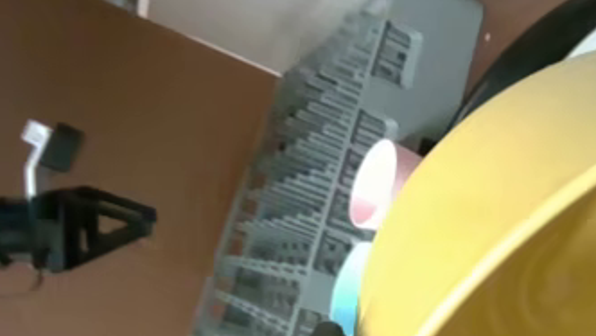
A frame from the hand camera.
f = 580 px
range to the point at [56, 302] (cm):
109.4
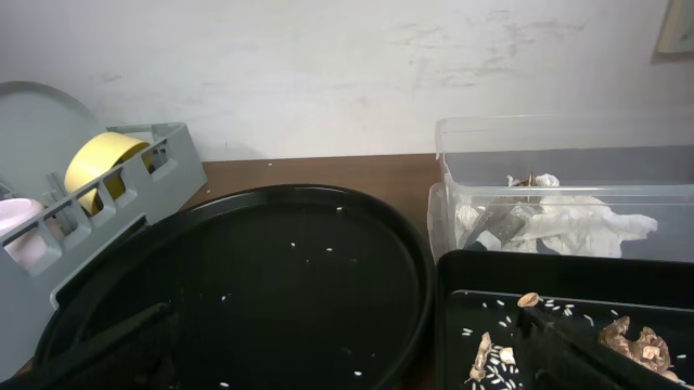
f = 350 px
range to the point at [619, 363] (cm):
6.3
